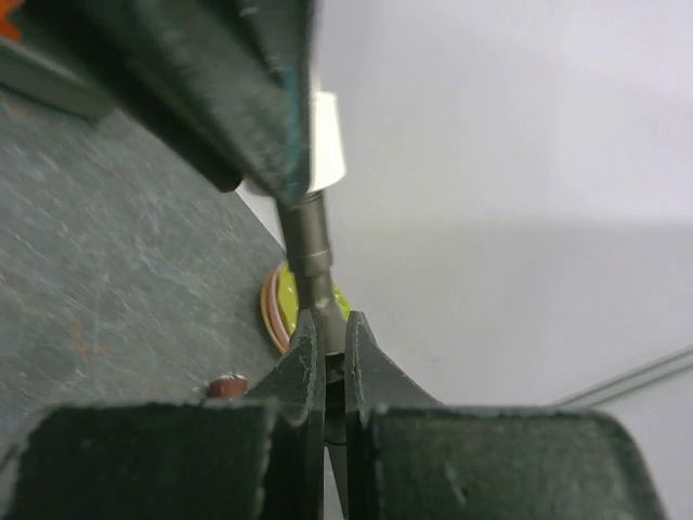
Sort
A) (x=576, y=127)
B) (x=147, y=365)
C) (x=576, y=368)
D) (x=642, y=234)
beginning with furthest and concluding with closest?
(x=576, y=368) > (x=642, y=234) > (x=576, y=127) > (x=147, y=365)

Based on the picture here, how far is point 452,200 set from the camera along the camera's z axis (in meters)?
0.691

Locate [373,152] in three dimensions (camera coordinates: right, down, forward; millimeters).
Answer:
(45, -174, 676)

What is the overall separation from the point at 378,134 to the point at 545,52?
25.8 centimetres

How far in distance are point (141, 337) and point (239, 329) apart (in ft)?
0.456

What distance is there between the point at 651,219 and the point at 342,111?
513 millimetres

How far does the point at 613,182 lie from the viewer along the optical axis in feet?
2.113

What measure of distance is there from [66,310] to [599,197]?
71.6 cm

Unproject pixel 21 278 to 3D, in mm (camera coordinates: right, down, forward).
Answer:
(-259, 14, 335)

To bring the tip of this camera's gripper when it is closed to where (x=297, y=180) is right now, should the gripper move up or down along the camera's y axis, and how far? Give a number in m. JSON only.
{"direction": "up", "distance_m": 0.045}

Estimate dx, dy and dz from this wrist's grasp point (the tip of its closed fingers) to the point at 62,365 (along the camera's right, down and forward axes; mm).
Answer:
(-218, 61, 177)

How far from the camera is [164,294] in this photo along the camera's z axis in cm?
45.1

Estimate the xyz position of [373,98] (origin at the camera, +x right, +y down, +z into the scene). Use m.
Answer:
(0.043, -0.248, 0.644)

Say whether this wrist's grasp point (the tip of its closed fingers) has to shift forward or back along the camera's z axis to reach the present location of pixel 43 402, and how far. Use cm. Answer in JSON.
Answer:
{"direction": "forward", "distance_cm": 15.3}

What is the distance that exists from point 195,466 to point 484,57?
26.79 inches

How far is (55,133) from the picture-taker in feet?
1.463

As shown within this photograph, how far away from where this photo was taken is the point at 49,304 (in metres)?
0.343

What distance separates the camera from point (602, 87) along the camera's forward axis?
1.953 ft

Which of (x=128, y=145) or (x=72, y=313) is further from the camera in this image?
(x=128, y=145)

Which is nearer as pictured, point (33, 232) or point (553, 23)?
point (33, 232)

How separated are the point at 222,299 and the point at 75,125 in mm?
259

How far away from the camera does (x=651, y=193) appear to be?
0.643m

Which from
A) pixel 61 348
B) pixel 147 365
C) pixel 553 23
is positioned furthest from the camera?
pixel 553 23

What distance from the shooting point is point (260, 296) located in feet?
1.827

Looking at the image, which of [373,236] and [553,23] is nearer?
[553,23]

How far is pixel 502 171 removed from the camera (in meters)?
0.661

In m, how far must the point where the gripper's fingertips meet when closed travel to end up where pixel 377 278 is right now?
0.618
